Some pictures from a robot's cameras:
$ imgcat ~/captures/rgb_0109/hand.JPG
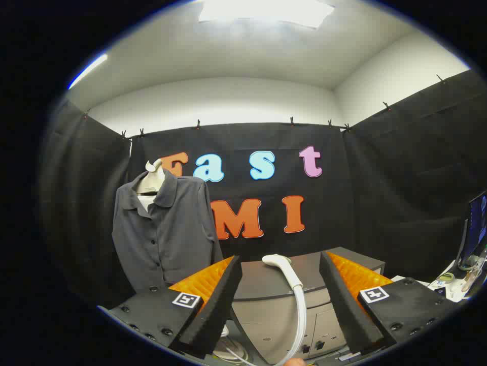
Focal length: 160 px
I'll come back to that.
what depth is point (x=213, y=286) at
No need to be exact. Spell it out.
Nine centimetres
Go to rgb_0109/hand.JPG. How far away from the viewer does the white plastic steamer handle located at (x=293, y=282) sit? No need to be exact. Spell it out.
Thirty-four centimetres
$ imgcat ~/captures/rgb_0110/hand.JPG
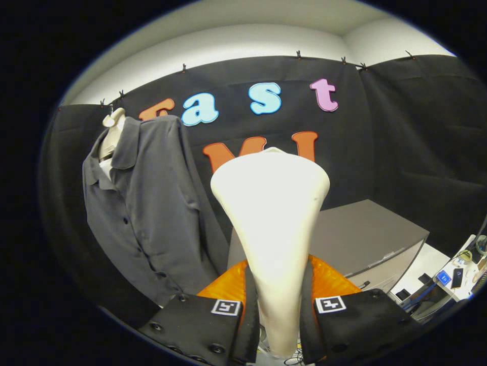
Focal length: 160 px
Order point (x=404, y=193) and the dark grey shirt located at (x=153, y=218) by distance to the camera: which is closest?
The dark grey shirt located at (x=153, y=218)
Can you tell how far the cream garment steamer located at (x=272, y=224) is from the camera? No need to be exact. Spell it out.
Eleven centimetres
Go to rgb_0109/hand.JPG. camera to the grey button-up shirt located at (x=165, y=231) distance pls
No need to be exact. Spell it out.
Forty-seven centimetres
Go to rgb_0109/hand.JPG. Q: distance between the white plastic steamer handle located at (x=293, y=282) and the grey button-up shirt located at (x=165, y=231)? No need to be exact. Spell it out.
Forty-two centimetres
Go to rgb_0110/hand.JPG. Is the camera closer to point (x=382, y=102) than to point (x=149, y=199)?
Nope
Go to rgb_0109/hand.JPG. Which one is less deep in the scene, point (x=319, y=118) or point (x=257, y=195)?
Point (x=257, y=195)
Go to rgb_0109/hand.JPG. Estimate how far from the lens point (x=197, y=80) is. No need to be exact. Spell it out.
One hundred forty-nine centimetres
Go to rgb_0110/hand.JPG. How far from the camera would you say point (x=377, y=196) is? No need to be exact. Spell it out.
Ninety-two centimetres
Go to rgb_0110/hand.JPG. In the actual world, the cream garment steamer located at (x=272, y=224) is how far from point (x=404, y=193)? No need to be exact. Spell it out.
One hundred seventeen centimetres
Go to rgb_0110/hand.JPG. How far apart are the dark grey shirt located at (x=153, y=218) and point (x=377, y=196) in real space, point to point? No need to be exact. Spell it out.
One hundred thirty-five centimetres
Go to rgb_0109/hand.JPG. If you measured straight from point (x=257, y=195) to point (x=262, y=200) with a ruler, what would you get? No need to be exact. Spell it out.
Six centimetres
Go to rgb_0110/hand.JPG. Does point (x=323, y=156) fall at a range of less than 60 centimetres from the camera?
Nope
